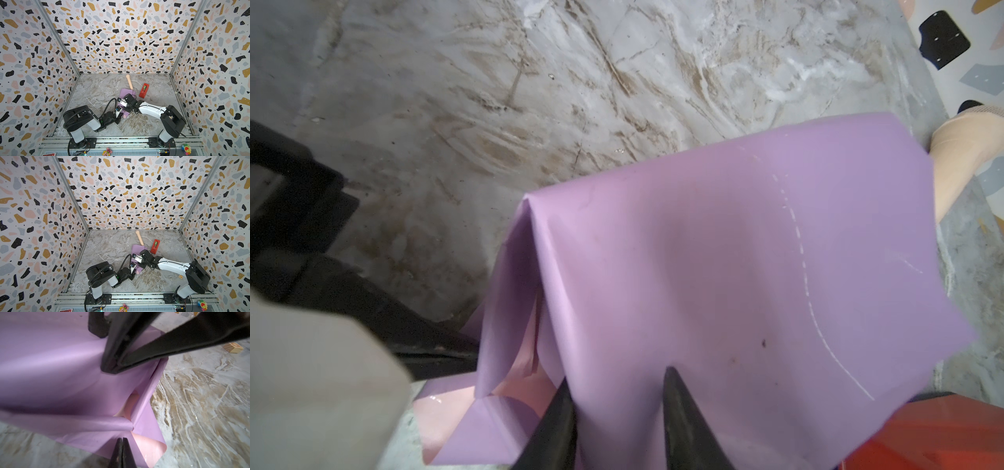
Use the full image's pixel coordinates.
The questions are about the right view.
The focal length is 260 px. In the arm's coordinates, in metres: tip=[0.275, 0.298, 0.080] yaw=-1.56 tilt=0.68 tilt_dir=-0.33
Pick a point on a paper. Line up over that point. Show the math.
Paper: pixel (739, 264)
Where the gripper would land: (618, 383)
Gap right in the image: about 0.046 m
Gap up in the image: about 0.040 m
Image right, in the arm's axes = (cos(yaw), sin(yaw)) = (cos(-1.56), sin(-1.56)) = (0.011, -1.000)
Image up, in the arm's axes = (-sin(yaw), cos(yaw)) = (1.000, 0.011)
Move = gap right * image right + gap up * image up = 0.046 * (0.011, -1.000) + 0.040 * (1.000, 0.011) = (0.041, -0.046) m
Target = tip + move = (0.275, 0.298) + (0.041, -0.046) = (0.316, 0.252) m
Distance to move = sqrt(0.041^2 + (-0.046)^2) = 0.062 m
Lined up before the move (within 0.02 m)? 0.062 >= 0.02, so no
